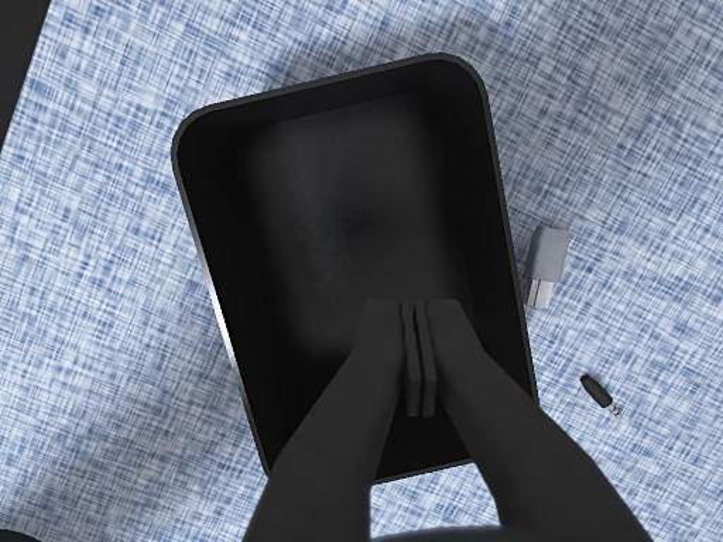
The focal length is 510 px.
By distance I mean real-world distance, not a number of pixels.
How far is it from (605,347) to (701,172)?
0.11 meters

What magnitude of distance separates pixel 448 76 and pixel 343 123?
74mm

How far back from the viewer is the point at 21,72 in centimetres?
103.9

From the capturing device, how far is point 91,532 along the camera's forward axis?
0.30 meters

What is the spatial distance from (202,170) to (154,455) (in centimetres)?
17.7

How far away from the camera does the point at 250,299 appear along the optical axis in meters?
0.23

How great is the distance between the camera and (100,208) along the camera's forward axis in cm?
26.0

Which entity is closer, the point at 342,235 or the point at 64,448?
the point at 342,235

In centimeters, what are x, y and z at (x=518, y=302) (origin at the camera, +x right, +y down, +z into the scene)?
(5.9, 1.2, 18.9)

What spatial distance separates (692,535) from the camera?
0.31 metres

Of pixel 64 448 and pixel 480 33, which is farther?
pixel 64 448

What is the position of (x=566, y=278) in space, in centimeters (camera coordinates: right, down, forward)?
(11.2, 0.4, 27.7)

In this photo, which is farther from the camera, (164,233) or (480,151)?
(164,233)

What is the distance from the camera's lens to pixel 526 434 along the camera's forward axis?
0.07 meters

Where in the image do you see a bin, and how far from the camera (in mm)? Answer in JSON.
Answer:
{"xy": [350, 236], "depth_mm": 265}

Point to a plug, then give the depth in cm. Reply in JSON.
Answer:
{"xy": [544, 264], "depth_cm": 26.1}

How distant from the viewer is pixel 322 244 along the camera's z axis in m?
0.27

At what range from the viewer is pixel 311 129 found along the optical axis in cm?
25.3

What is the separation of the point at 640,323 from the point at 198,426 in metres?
0.26
